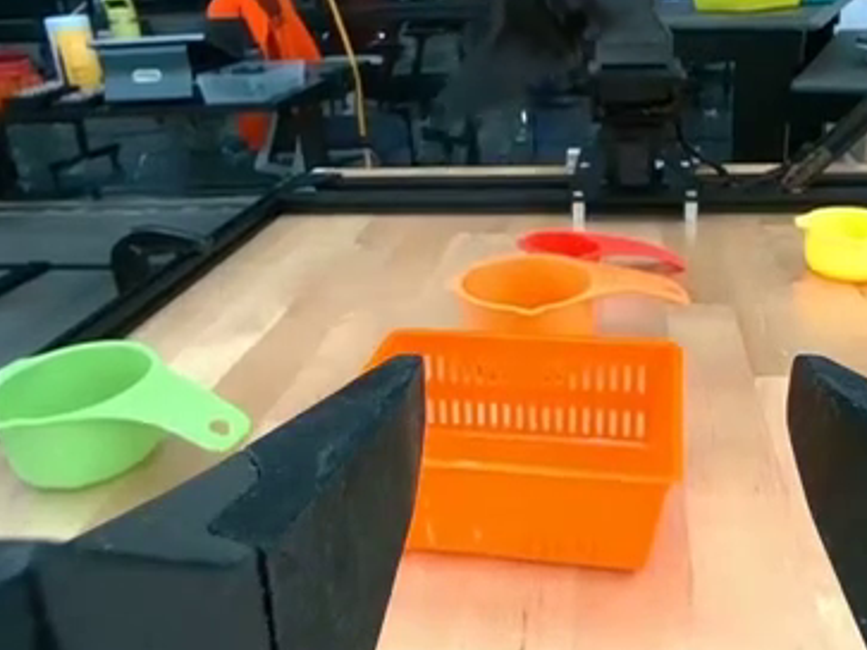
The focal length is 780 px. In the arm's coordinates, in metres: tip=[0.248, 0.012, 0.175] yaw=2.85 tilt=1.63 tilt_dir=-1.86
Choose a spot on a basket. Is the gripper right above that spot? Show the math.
Basket: pixel (538, 438)
Spot straight below the gripper: below the picture
Gap right in the picture ≈ -0.011 m
Gap up in the picture ≈ 0.262 m
Picture right, in the arm's axes = (cos(yaw), sin(yaw)) = (cos(2.85), sin(2.85)) = (-0.958, 0.287)
Picture up, in the arm's axes = (-sin(yaw), cos(yaw)) = (-0.287, -0.958)
Move = gap right · picture right + gap up · picture up = -0.011 · (-0.958, 0.287) + 0.262 · (-0.287, -0.958) = (-0.065, -0.254) m
Target = tip + move = (0.248, 0.012) + (-0.065, -0.254) = (0.183, -0.242) m
Distance to move = √((-0.065)² + (-0.254)²) = 0.262 m
Lined up (within 0.02 m)? 0.262 ≥ 0.02, so no
